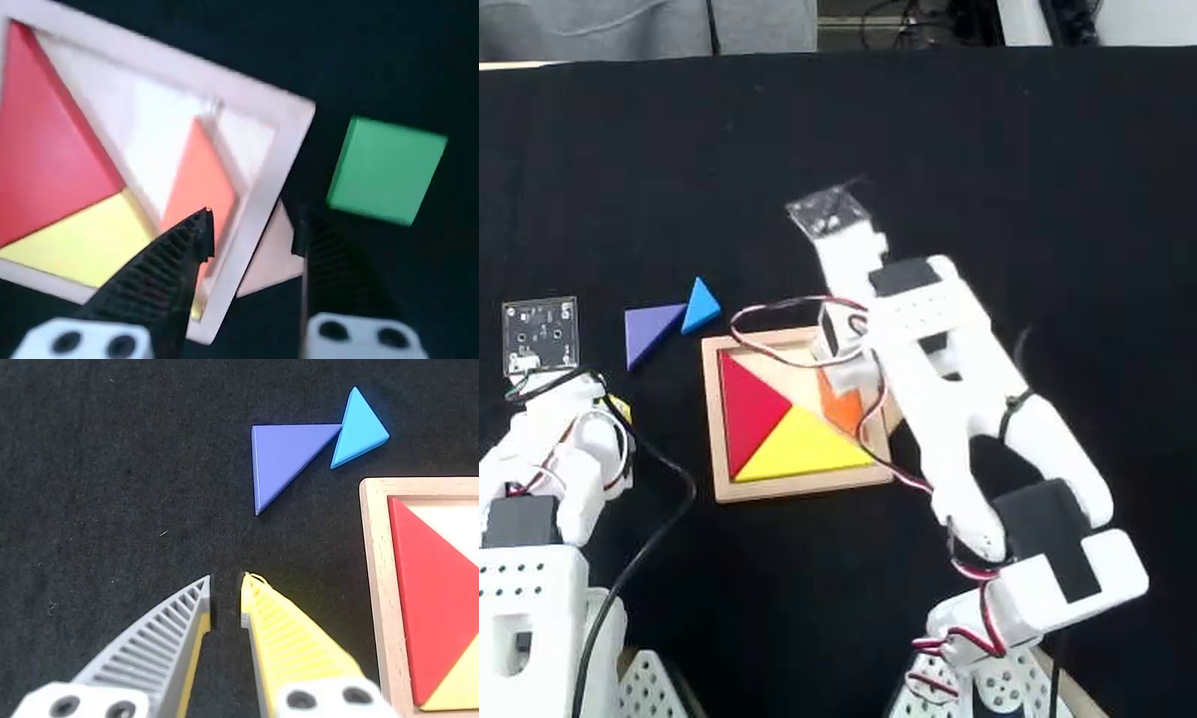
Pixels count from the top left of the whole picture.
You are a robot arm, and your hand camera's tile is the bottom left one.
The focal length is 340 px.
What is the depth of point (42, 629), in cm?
16.1
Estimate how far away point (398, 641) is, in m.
0.155
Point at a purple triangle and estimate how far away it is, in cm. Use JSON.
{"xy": [284, 457], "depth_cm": 17.3}
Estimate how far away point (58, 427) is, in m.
0.185
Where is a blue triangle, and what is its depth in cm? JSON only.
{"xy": [361, 425], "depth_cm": 17.8}
